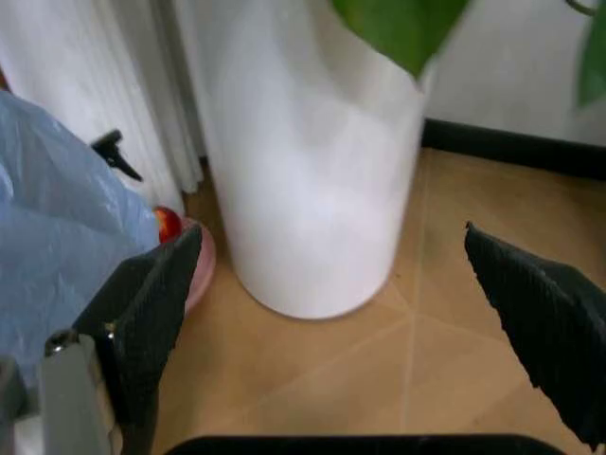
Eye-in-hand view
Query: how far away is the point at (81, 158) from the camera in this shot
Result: approx. 27.1 centimeters
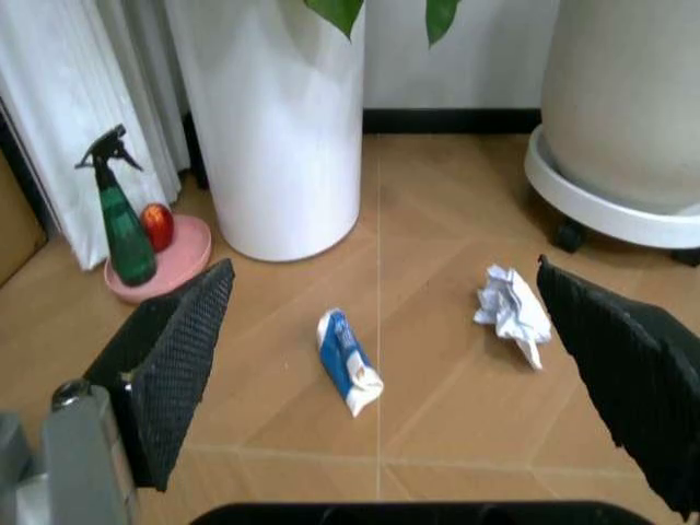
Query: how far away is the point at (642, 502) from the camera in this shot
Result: approx. 43.2 centimeters
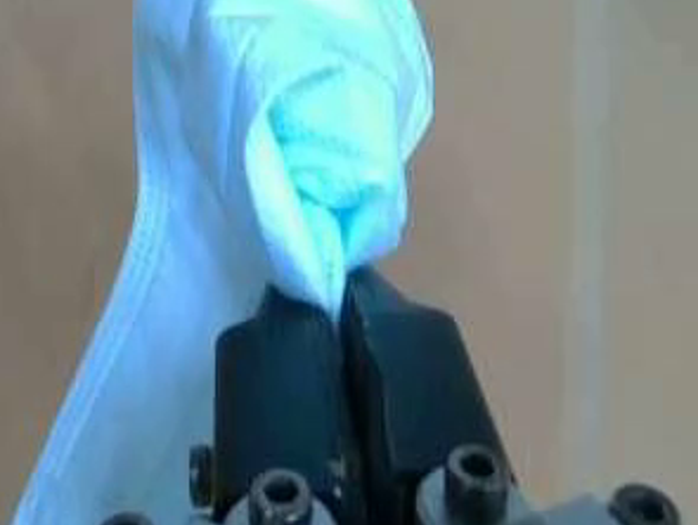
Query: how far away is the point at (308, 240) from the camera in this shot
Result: approx. 12.3 centimeters
